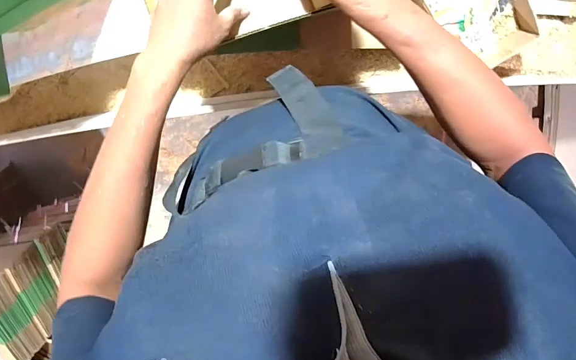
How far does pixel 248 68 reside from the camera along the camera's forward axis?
2.472 feet

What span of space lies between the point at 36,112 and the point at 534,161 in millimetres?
1030

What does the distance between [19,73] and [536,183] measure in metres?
0.929

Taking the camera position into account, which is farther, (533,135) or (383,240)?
(533,135)

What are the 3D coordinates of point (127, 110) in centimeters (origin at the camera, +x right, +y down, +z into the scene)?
(-15.7, -6.8, 34.3)

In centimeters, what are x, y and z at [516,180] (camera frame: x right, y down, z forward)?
(20.7, 0.4, 29.6)

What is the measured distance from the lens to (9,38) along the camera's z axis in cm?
62.7

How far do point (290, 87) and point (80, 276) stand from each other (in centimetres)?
27.0

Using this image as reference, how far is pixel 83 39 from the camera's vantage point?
627 mm

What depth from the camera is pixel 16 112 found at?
79.2 cm

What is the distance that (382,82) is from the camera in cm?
67.6

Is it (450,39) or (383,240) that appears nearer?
(383,240)

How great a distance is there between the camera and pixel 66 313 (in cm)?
27.7

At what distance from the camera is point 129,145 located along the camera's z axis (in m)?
0.336

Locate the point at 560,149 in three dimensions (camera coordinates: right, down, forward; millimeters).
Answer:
(1032, -93, 1141)

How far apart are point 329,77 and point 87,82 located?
1.908 ft

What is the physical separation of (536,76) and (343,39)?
40.8cm

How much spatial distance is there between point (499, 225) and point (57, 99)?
3.183ft

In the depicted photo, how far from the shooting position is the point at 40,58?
0.642 metres

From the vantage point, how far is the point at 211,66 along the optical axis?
2.507ft
